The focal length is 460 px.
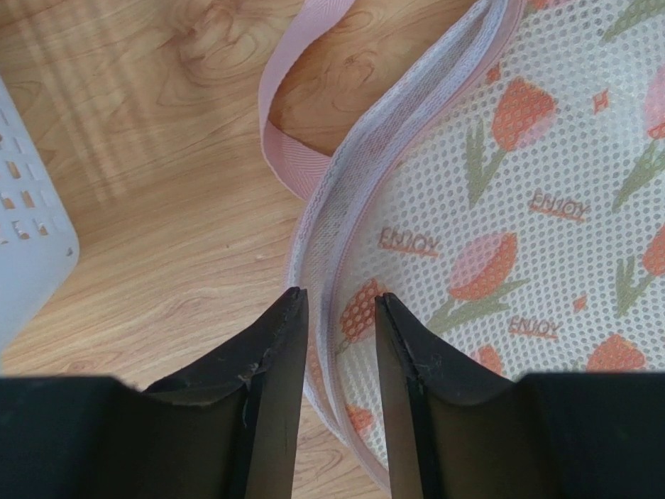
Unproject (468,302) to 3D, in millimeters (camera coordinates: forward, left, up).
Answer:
(168, -51, -20)

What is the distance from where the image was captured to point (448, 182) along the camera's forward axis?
0.527 feet

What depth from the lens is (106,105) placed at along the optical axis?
187mm

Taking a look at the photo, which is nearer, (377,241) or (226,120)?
(377,241)

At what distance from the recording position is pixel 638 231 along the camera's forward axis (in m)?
0.168

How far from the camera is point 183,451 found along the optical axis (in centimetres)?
4.4

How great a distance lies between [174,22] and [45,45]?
5.4 cm

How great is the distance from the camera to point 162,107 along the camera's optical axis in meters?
0.186

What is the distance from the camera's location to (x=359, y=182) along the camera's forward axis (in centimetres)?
15.3

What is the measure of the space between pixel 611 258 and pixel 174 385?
0.533ft

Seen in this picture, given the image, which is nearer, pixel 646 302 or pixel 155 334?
pixel 646 302

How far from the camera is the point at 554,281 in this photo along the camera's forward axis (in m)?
0.170

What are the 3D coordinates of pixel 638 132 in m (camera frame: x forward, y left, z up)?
(0.164, -0.112, 0.043)

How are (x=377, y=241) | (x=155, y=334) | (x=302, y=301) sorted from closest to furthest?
(x=302, y=301)
(x=377, y=241)
(x=155, y=334)

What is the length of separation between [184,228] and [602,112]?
6.65 inches

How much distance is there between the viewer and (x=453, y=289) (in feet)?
0.548

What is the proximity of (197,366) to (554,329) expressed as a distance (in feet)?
0.461
